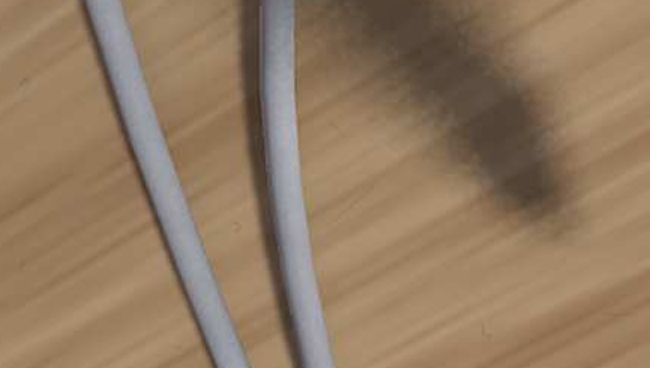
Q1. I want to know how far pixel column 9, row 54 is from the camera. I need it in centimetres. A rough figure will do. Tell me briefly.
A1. Looks like 15 centimetres.

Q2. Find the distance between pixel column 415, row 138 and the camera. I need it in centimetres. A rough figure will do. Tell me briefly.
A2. Somewhere near 14 centimetres.

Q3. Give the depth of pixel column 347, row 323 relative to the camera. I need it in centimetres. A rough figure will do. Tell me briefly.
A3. About 15 centimetres.

